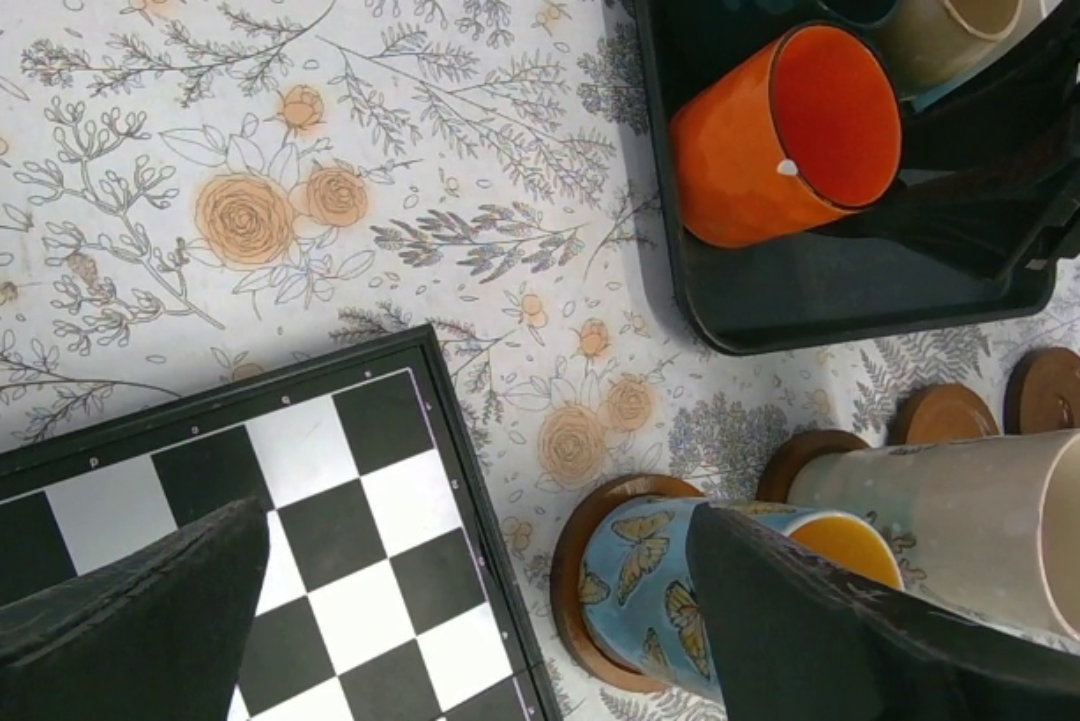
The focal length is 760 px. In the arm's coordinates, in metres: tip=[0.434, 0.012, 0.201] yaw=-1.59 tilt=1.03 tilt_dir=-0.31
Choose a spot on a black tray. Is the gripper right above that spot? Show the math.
Black tray: at (811, 289)
Going straight down, the gripper lands at: (303, 514)
Offset right in the image ≈ 0.304 m
Offset up in the image ≈ 0.133 m
Image right, in the arm's axes = (cos(yaw), sin(yaw)) = (cos(-1.59), sin(-1.59)) = (-0.019, -1.000)
Image up, in the arm's axes = (-sin(yaw), cos(yaw)) = (1.000, -0.019)
Move = offset right × image right + offset up × image up = 0.304 × (-0.019, -1.000) + 0.133 × (1.000, -0.019) = (0.127, -0.307) m
Goal = tip + move = (0.434, 0.012) + (0.127, -0.307) = (0.561, -0.295) m
Length of the move = √(0.127² + (-0.307)²) = 0.332 m
Lined up (within 0.02 m)? 0.332 ≥ 0.02, so no
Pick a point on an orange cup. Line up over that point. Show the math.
Orange cup: at (820, 92)
Going straight down, the gripper lands at: (303, 514)
Offset right in the image ≈ 0.236 m
Offset up in the image ≈ 0.207 m
Image right, in the arm's axes = (cos(yaw), sin(yaw)) = (cos(-1.59), sin(-1.59)) = (-0.019, -1.000)
Image up, in the arm's axes = (-sin(yaw), cos(yaw)) = (1.000, -0.019)
Move = offset right × image right + offset up × image up = 0.236 × (-0.019, -1.000) + 0.207 × (1.000, -0.019) = (0.203, -0.240) m
Goal = tip + move = (0.434, 0.012) + (0.203, -0.240) = (0.637, -0.228) m
Length of the move = √(0.203² + (-0.240)²) = 0.314 m
Lined up to begin with (within 0.02 m)? 0.314 ≥ 0.02, so no
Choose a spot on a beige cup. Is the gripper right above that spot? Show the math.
Beige cup: at (1012, 515)
Going straight down, the gripper lands at: (303, 514)
Offset right in the image ≈ 0.265 m
Offset up in the image ≈ 0.000 m
Image right, in the arm's axes = (cos(yaw), sin(yaw)) = (cos(-1.59), sin(-1.59)) = (-0.019, -1.000)
Image up, in the arm's axes = (-sin(yaw), cos(yaw)) = (1.000, -0.019)
Move = offset right × image right + offset up × image up = 0.265 × (-0.019, -1.000) + 0.000 × (1.000, -0.019) = (-0.005, -0.265) m
Goal = tip + move = (0.434, 0.012) + (-0.005, -0.265) = (0.429, -0.253) m
Length of the move = √((-0.005)² + (-0.265)²) = 0.265 m
Lined up (within 0.02 m)? 0.265 ≥ 0.02, so no
